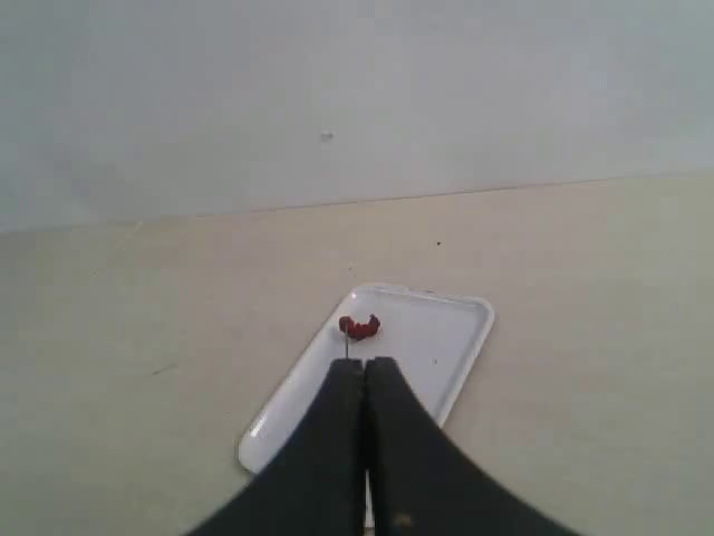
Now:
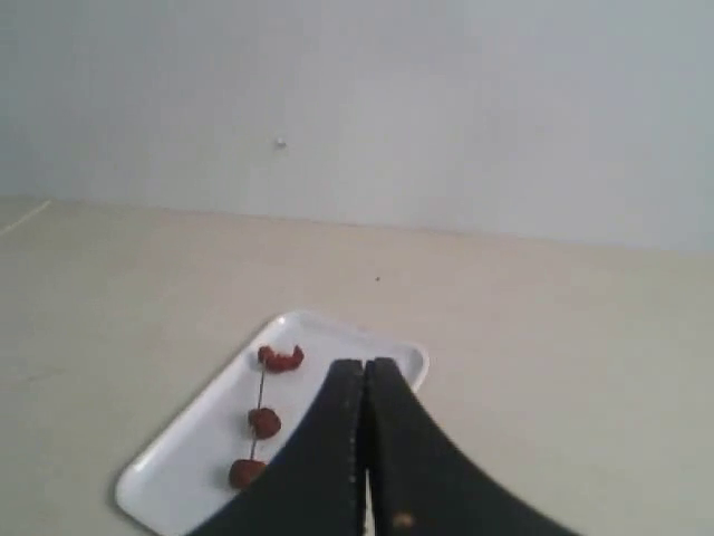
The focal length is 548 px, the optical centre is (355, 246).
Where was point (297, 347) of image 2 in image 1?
[372, 316]
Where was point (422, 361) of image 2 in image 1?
[487, 313]
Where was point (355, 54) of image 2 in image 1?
[382, 36]
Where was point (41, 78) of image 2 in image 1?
[117, 114]
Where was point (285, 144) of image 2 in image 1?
[331, 135]
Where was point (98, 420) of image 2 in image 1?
[215, 400]
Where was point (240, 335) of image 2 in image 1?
[321, 312]
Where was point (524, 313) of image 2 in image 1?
[582, 253]
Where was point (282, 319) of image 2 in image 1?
[354, 295]
